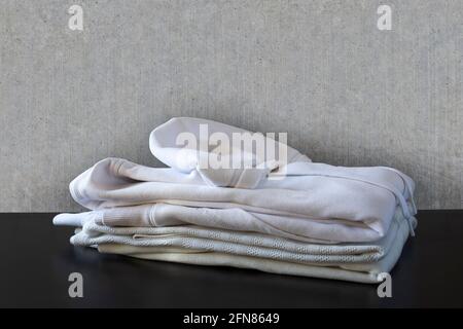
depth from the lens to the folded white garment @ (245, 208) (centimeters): 109.0
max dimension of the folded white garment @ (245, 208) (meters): 0.380
